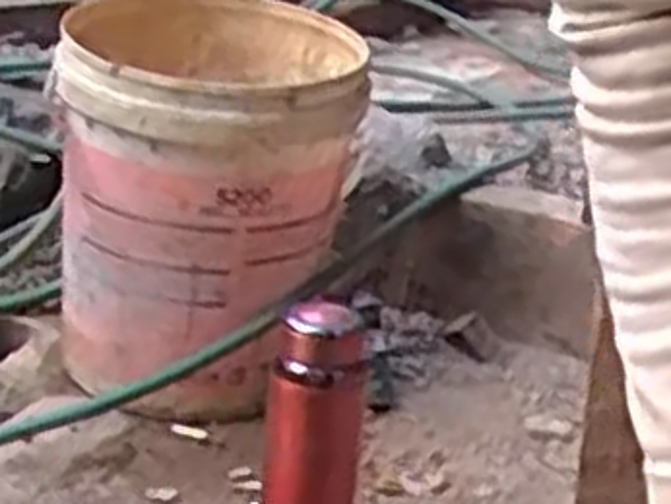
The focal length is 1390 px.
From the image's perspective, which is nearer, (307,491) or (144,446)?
(307,491)

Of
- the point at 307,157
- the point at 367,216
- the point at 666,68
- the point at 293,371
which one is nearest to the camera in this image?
the point at 666,68

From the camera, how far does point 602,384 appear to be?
34.44 inches

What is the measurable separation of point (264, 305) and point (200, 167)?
0.547 feet

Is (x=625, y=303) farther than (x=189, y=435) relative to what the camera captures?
No

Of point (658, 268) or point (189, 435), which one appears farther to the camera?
point (189, 435)

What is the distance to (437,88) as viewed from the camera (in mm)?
2081

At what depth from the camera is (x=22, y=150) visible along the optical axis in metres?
1.797

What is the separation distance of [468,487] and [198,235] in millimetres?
347

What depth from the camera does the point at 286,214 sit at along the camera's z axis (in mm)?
1328

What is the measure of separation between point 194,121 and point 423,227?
0.455 metres

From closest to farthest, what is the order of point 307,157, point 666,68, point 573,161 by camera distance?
1. point 666,68
2. point 307,157
3. point 573,161

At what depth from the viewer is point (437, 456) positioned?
4.485 ft

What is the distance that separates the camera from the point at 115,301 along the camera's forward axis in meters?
1.350

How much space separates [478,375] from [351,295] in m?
0.184

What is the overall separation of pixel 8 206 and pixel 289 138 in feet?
2.085

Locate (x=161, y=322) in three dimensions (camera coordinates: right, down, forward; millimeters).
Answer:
(-166, 68, 1316)

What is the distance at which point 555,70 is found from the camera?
7.162 ft

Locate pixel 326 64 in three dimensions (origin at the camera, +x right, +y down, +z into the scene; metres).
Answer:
(-0.010, -0.201, 1.495)

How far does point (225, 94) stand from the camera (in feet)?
4.107

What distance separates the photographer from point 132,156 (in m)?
1.294

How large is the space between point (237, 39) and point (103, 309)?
0.357 metres

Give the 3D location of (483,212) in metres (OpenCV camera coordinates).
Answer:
(0.162, -0.044, 1.551)
